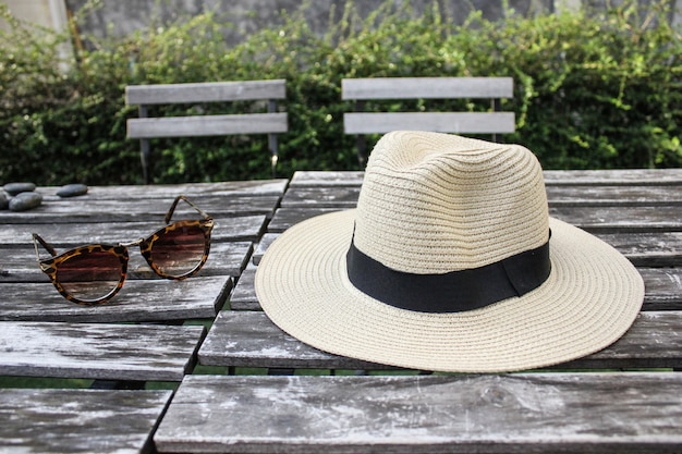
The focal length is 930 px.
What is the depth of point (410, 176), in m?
0.770
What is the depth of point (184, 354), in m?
0.739
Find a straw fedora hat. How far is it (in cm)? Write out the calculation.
Pixel: (448, 265)
Opposite edges: (265, 255), (641, 278)
Span in pixels = sqrt((641 - 265)^2 + (278 - 255)^2) = 377 px
Physical span ≈ 31.6 cm
Distance from the camera = focal length * physical span / span in pixels = 930 * 31.6 / 377 = 78.0 cm
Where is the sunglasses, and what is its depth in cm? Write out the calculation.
Pixel: (111, 258)
Opposite edges: (50, 278), (209, 236)
Span in pixels = sqrt((209 - 50)^2 + (278 - 236)^2) = 164 px
Physical span ≈ 14.8 cm
Distance from the camera = focal length * physical span / span in pixels = 930 * 14.8 / 164 = 83.9 cm
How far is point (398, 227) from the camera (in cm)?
77.4
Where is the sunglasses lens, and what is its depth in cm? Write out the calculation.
Pixel: (90, 274)
Opposite edges: (57, 280), (121, 269)
Span in pixels = sqrt((121 - 57)^2 + (280 - 269)^2) = 65 px
Physical span ≈ 5.8 cm
Distance from the camera = focal length * physical span / span in pixels = 930 * 5.8 / 65 = 83.0 cm
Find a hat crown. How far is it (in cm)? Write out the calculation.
Pixel: (448, 204)
Opposite edges: (358, 206), (546, 199)
Span in pixels = sqrt((546 - 358)^2 + (206 - 199)^2) = 188 px
Physical span ≈ 15.8 cm
Distance from the camera = focal length * physical span / span in pixels = 930 * 15.8 / 188 = 78.2 cm
